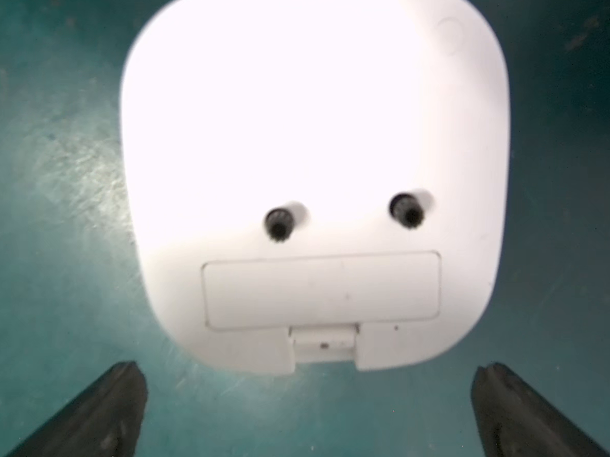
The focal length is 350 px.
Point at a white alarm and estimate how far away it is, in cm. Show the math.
Location: (316, 114)
Edge pixels: (125, 182), (507, 165)
Apparent span = √((507 - 125)² + (182 - 165)²) = 382 px
Actual span ≈ 9.5 cm
Distance = focal length × actual span / apparent span = 350 × 9.5 / 382 = 8.7 cm
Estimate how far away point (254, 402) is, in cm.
14.0
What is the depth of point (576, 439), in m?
0.067
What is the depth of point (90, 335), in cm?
13.3
